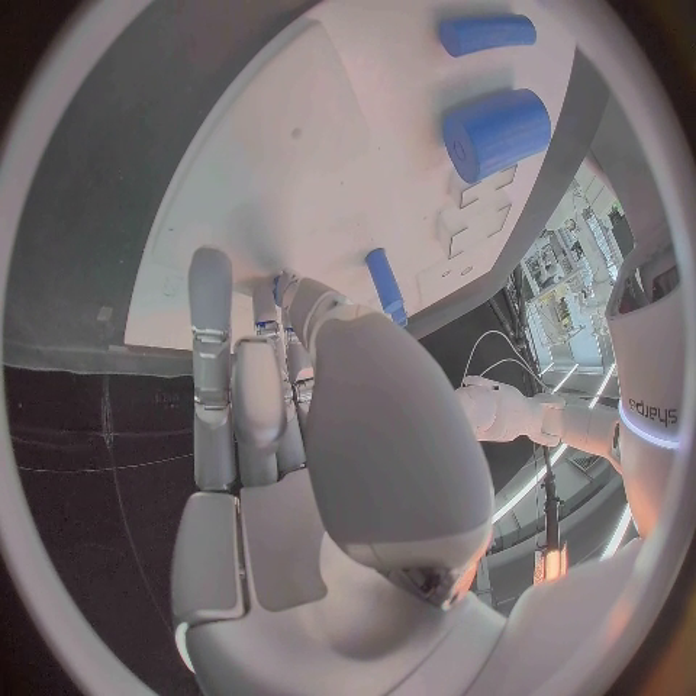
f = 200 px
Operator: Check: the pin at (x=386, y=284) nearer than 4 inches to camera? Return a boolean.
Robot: false
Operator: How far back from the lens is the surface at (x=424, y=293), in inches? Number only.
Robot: 11.5
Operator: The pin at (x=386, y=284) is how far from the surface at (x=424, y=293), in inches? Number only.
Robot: 7.3
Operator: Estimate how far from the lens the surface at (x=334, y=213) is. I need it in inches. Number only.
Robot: 4.6
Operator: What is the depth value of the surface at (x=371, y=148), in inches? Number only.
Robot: 3.3
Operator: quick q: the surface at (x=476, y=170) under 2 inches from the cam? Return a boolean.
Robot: false
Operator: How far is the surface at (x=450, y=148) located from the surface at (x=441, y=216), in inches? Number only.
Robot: 2.6
